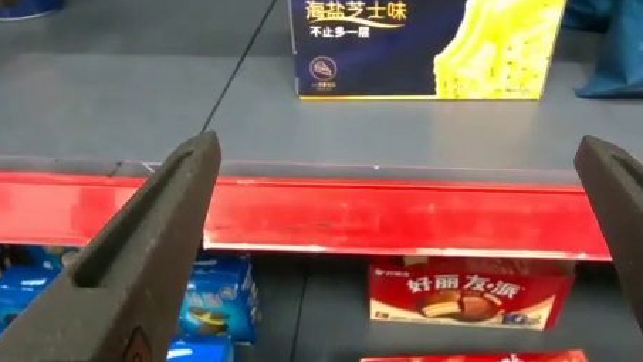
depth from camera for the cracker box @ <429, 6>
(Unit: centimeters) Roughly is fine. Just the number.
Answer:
26
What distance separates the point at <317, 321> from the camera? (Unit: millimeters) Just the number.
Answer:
653
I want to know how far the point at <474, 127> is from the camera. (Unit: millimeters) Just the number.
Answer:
279
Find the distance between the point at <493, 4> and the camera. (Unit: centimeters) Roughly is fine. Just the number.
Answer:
26
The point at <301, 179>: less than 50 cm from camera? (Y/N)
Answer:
Y
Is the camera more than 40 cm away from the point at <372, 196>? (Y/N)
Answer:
N
